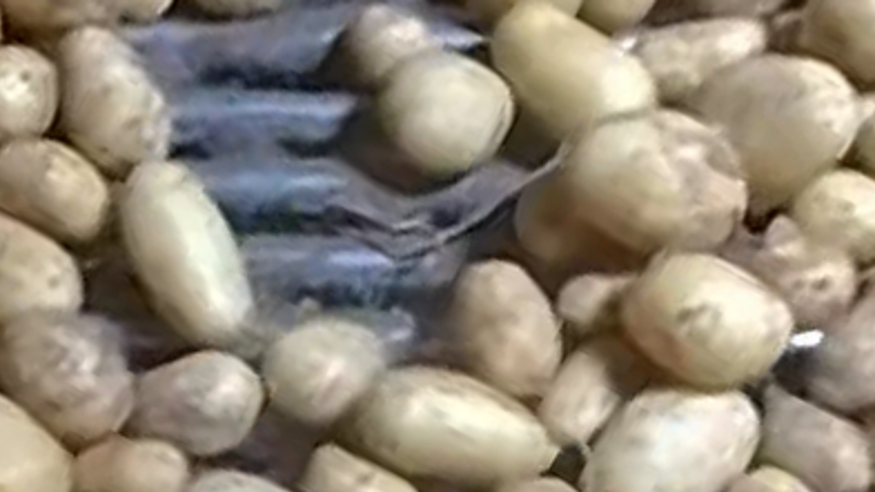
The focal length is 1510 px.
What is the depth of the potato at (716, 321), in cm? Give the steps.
Endpoints: (638, 274), (770, 369)
Real size ≈ 5.3 cm
Apparent size = √((770 - 638)² + (369 - 274)²) = 163 px
Depth = focal length × real size / apparent size = 1510 × 5.3 / 163 = 49.1 cm
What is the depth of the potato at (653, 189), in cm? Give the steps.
Endpoints: (560, 181), (746, 181)
Real size ≈ 6.2 cm
Apparent size = 746 - 560 = 186 px
Depth = focal length × real size / apparent size = 1510 × 6.2 / 186 = 50.3 cm
